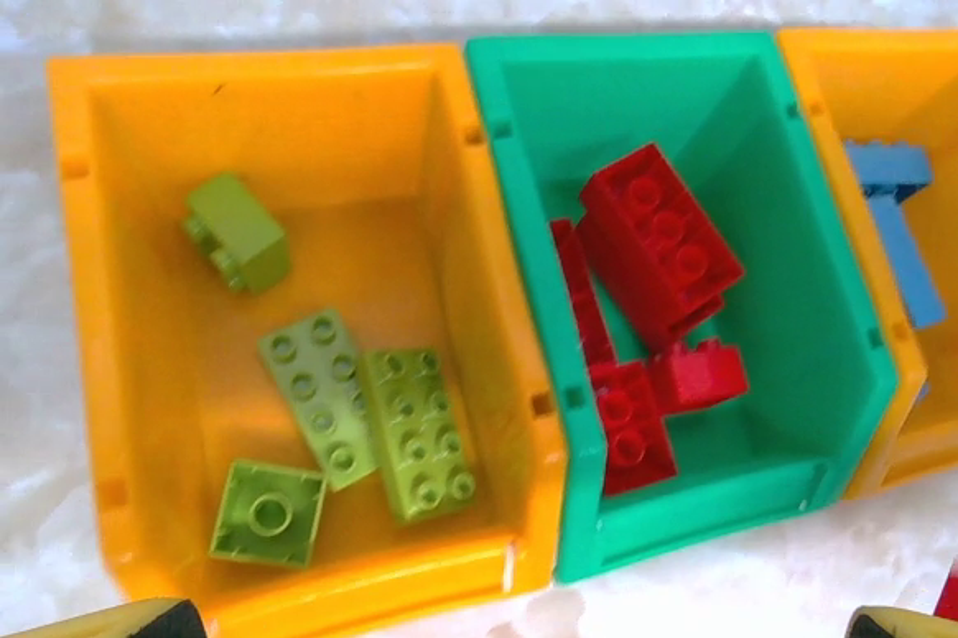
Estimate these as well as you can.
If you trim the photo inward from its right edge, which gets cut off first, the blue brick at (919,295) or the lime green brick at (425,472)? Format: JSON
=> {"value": "the blue brick"}
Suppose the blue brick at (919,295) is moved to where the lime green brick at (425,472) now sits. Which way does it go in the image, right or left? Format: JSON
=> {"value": "left"}
